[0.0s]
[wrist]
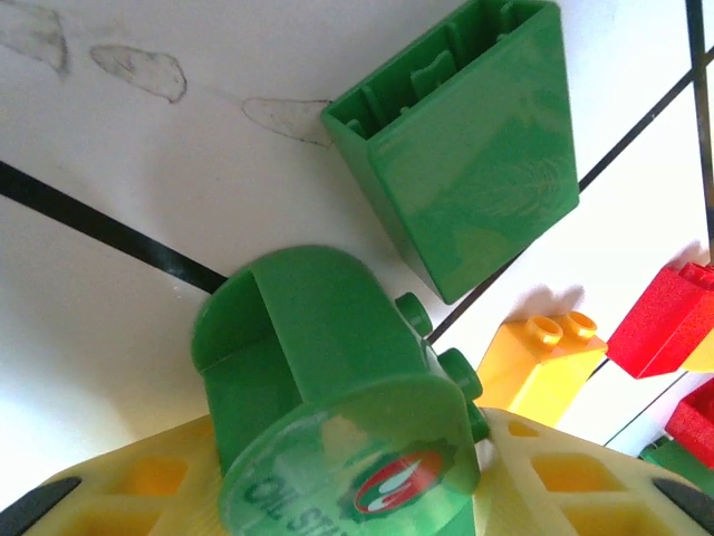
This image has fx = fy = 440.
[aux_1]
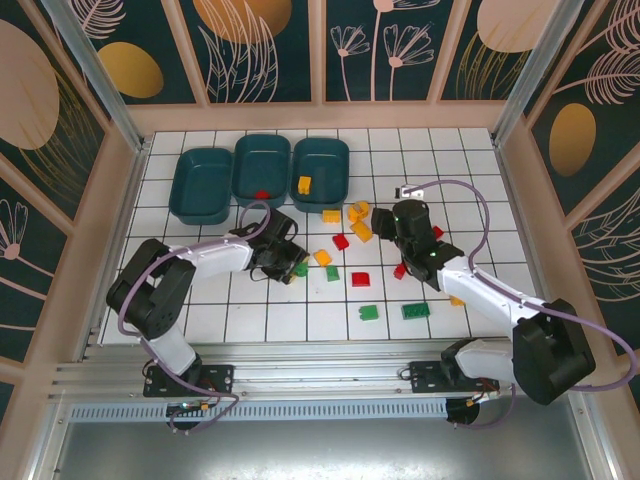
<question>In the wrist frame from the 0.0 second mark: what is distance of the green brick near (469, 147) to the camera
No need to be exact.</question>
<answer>0.06 metres</answer>
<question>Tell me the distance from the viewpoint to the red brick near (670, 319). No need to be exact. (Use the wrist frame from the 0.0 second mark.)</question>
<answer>0.15 metres</answer>
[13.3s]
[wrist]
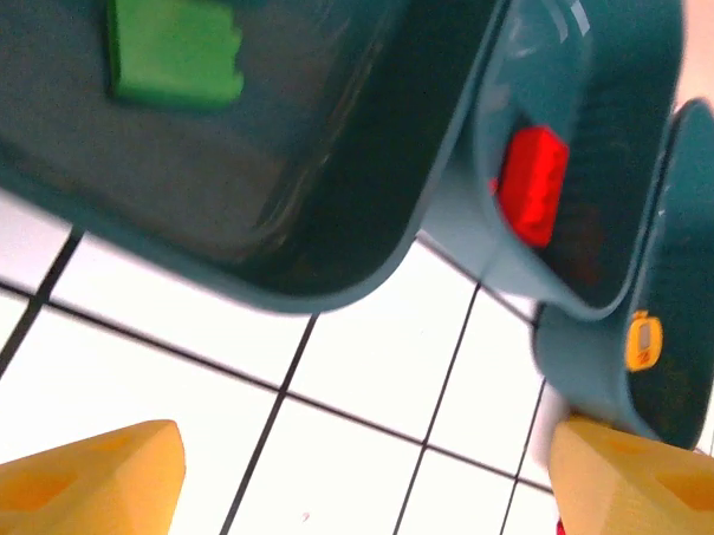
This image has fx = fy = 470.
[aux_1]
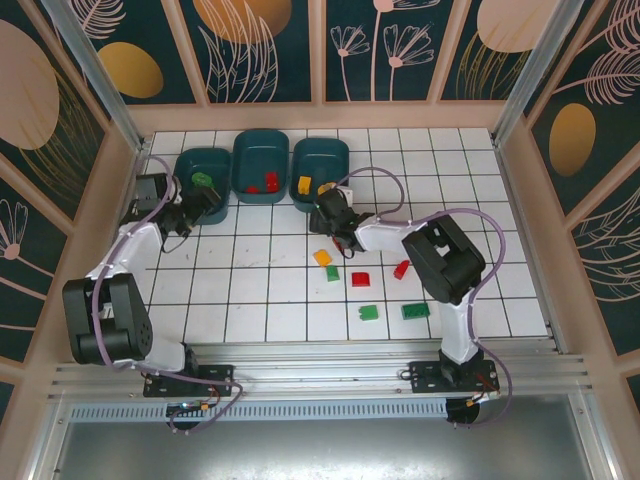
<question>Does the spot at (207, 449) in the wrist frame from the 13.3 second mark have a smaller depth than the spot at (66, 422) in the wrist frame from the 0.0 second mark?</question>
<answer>no</answer>
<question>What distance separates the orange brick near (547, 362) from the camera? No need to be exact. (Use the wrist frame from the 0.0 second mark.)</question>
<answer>0.12 metres</answer>
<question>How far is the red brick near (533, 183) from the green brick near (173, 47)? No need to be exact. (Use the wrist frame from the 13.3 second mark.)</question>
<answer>0.21 metres</answer>
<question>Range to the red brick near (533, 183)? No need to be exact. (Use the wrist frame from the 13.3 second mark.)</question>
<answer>0.28 metres</answer>
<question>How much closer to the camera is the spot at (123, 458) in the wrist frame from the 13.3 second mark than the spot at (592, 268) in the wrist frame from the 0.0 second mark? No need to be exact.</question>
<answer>0.06 metres</answer>
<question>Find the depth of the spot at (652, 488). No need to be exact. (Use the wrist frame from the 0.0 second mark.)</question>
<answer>0.06 metres</answer>
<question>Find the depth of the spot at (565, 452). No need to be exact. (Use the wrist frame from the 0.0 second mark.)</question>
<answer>0.07 metres</answer>
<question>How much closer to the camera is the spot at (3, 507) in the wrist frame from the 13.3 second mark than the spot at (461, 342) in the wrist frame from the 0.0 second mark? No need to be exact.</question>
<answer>0.06 metres</answer>
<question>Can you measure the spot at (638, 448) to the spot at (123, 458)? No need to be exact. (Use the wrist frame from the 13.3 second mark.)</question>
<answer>0.08 metres</answer>
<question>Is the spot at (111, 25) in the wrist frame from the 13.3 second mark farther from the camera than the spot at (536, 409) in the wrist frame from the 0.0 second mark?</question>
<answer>yes</answer>
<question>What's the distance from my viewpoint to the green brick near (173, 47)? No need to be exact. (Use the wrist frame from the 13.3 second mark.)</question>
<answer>0.16 metres</answer>
